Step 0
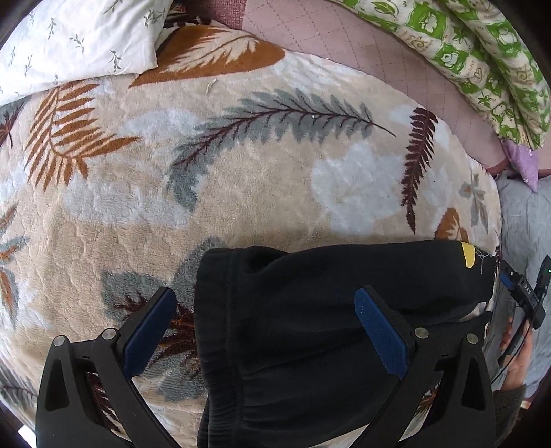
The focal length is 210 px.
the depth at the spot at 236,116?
16.2 cm
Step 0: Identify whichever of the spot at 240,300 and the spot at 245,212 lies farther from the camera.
the spot at 245,212
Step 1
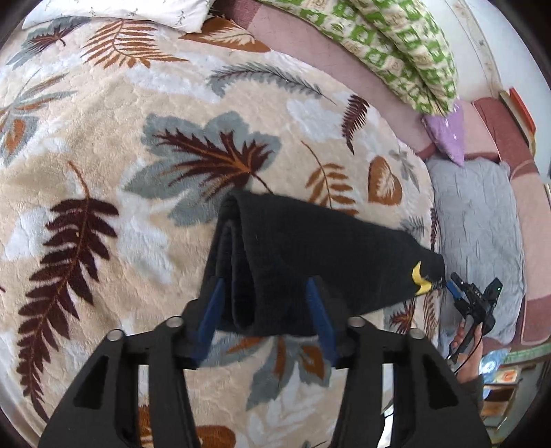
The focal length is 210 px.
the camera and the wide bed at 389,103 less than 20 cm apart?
no
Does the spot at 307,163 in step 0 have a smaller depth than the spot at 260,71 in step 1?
yes
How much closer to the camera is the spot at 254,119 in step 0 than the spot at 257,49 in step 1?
10.9 cm
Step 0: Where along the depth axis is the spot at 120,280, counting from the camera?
12.6 cm
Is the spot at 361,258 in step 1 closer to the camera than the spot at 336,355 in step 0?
no
